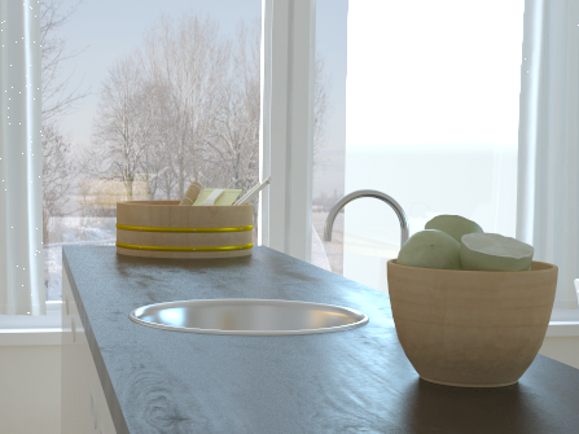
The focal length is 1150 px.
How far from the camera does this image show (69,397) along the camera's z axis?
8.86ft

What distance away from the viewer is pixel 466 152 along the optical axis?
478cm

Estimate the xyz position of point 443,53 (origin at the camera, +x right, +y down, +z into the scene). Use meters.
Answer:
(0.63, -0.67, 4.74)

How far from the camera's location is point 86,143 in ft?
14.5

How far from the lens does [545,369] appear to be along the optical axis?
148cm

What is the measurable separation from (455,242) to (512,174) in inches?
139

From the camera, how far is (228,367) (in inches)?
57.1

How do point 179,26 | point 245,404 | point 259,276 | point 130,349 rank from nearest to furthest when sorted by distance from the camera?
point 245,404 < point 130,349 < point 259,276 < point 179,26

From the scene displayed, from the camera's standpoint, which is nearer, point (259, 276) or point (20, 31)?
point (259, 276)

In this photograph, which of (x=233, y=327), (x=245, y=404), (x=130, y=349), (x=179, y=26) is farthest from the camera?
(x=179, y=26)

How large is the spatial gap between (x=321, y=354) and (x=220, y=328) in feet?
1.82

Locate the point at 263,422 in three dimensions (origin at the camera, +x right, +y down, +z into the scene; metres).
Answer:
(-0.03, 0.21, 1.15)

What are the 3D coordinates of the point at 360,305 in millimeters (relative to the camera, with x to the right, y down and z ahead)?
(130, 161, 2094)

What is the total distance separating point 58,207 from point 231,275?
79.1 inches

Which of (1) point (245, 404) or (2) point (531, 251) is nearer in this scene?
(1) point (245, 404)

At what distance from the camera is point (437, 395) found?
51.3 inches

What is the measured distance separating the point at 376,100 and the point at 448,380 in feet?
11.2

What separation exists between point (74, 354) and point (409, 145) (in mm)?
2570

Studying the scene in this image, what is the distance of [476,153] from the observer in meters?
4.79

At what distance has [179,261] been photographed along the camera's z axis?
2900mm

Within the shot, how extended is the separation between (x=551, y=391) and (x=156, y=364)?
19.3 inches

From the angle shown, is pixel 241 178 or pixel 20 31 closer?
pixel 20 31

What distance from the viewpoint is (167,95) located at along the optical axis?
4.50m
